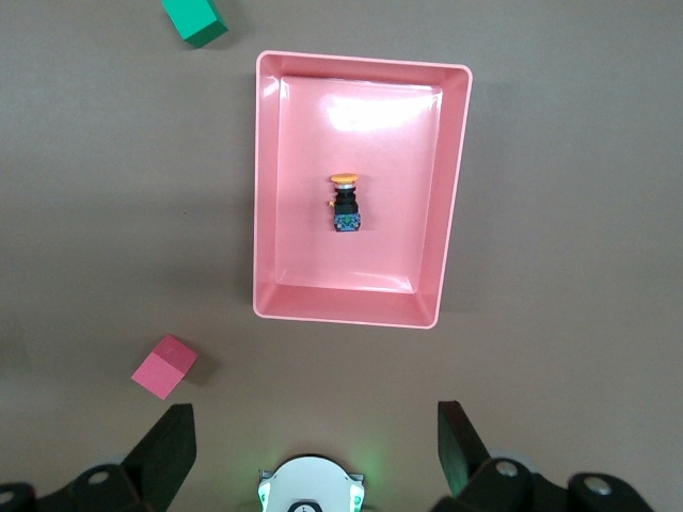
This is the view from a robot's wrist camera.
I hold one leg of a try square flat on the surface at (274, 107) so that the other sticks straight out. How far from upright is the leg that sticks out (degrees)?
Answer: 84
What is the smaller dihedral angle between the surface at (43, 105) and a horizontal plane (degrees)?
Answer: 0
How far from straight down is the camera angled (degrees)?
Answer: 16
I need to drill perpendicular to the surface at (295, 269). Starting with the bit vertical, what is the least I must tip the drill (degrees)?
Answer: 0
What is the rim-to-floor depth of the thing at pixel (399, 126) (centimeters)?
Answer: 9.5
